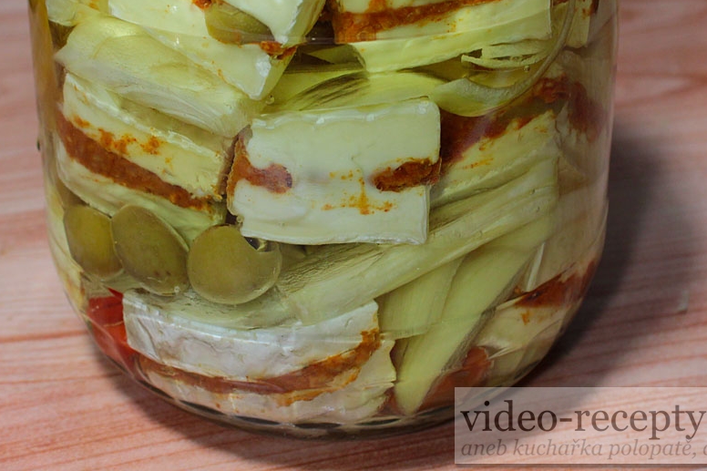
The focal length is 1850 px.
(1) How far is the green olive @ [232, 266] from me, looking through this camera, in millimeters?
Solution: 410
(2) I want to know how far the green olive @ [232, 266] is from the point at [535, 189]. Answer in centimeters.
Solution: 7.2
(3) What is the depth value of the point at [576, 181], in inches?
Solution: 17.3
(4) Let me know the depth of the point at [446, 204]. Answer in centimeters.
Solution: 41.0
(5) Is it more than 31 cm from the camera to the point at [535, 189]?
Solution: yes
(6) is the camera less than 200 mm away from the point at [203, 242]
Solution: no
